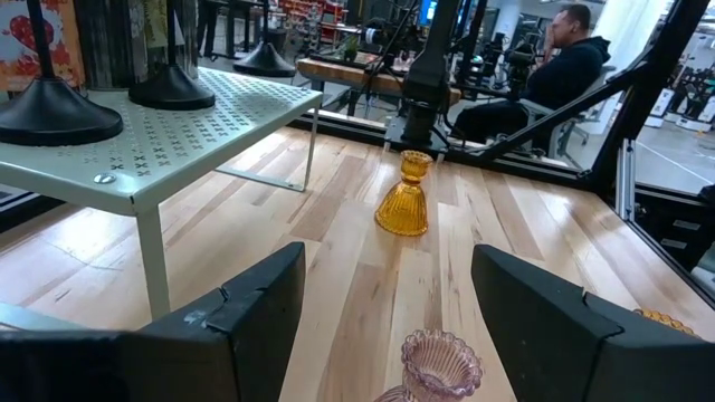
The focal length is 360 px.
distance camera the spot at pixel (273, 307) ~0.077 metres.
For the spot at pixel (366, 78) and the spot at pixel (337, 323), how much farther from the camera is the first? ~1.096 metres.
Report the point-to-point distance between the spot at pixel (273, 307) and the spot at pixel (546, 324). ~0.056 metres.
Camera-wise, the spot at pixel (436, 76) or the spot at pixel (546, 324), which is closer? The spot at pixel (546, 324).
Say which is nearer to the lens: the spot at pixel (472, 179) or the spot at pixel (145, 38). The spot at pixel (145, 38).
